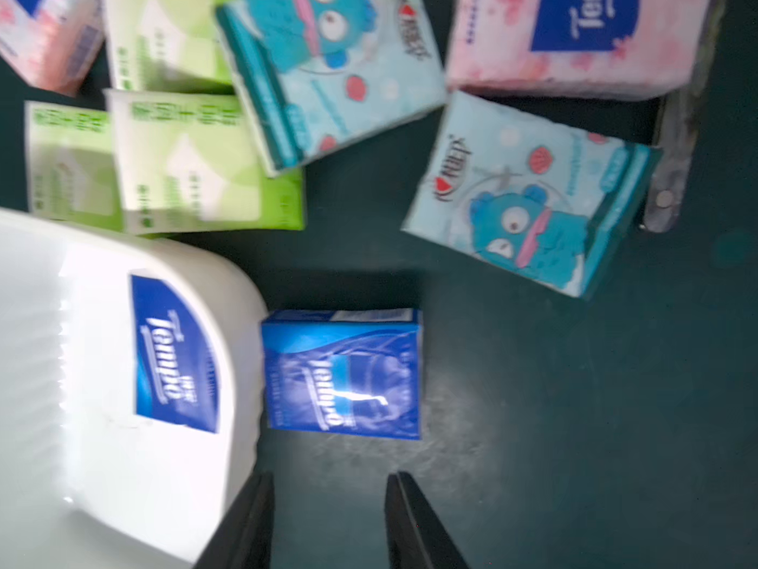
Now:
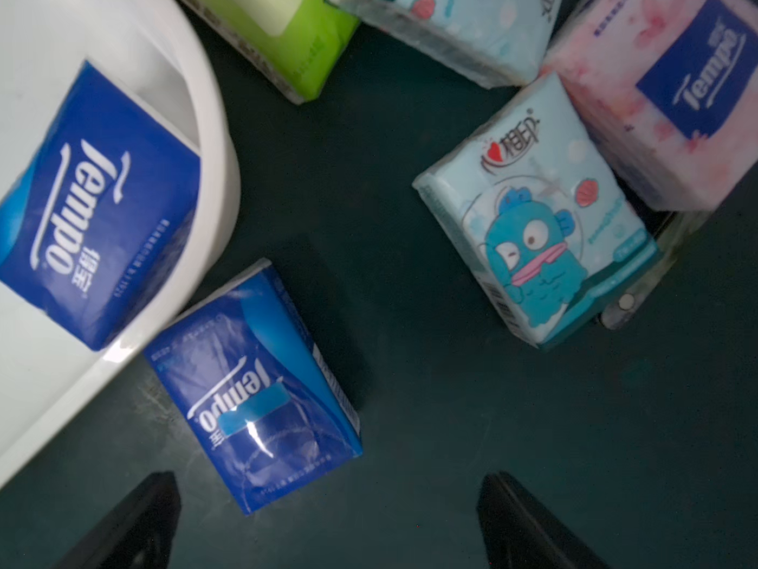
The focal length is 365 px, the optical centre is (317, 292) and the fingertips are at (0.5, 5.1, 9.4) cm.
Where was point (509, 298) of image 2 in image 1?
[526, 276]
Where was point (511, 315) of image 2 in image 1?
[542, 284]
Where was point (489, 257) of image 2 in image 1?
[487, 259]
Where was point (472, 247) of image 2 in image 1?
[472, 256]
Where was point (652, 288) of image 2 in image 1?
[688, 169]
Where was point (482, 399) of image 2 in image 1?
[573, 354]
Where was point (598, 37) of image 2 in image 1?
[473, 43]
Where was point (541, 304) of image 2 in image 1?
[557, 267]
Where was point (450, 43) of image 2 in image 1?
[362, 138]
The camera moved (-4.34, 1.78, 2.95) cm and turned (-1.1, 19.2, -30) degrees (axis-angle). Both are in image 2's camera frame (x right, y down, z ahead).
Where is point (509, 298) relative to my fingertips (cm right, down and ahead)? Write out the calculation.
Match in image 1: (526, 276)
Lens distortion: small
Without the rotation = (526, 276) rotated by (1.1, -19.2, 30) degrees = (374, 337)
Disparity in x = 374 - 509 = -135 px
Pixels from centre = 374 - 317 = 57 px
Depth = (focal length * move right - pixels from centre * move ahead) / disparity = (365 * (-4.34) - 57 * 2.95) / (-135) = (-1584.1 - 168.15) / (-135) = -1752.25 / (-135) = 13.0 cm
Right of the camera = (x - centre x) * depth / focal length = (509 - 317) * 13.0 / 365 = 6.8 cm
Down from the camera = (y - centre y) * depth / focal length = (298 - 292) * 13.0 / 365 = 0.2 cm
Offset = (right, down, depth) - fingertips = (6.8, 0.2, 13.0) - (0.5, 5.1, 9.4) = (6.3, -4.9, 3.6) cm
Between the fingers? no
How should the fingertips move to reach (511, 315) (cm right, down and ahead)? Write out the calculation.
Match in image 1: (542, 284)
Lens distortion: small
Without the rotation = (542, 284) rotated by (1.1, -19.2, 30) degrees = (382, 349)
Disparity in x = 382 - 511 = -129 px
Pixels from centre = 382 - 317 = 65 px
Depth = (focal length * move right - pixels from centre * move ahead) / disparity = (365 * (-4.34) - 65 * 2.95) / (-129) = (-1584.1 - 191.75) / (-129) = -1775.85 / (-129) = 13.8 cm
Right of the camera = (x - centre x) * depth / focal length = (511 - 317) * 13.8 / 365 = 7.3 cm
Down from the camera = (y - centre y) * depth / focal length = (315 - 292) * 13.8 / 365 = 0.9 cm
Offset = (right, down, depth) - fingertips = (7.3, 0.9, 13.8) - (0.5, 5.1, 9.4) = (6.8, -4.2, 4.4) cm
Between the fingers? no
